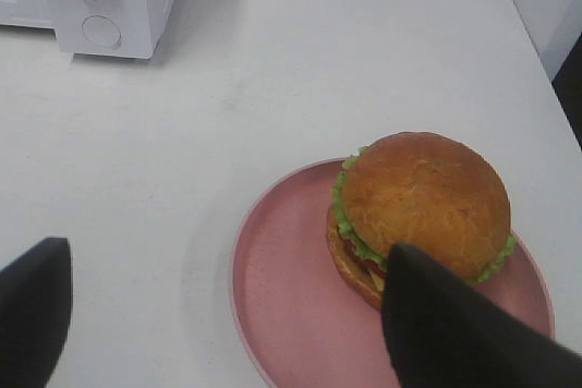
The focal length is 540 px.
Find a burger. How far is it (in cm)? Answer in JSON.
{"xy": [421, 217], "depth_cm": 31.6}
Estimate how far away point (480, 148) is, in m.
0.481
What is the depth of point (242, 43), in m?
0.578
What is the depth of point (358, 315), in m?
0.368
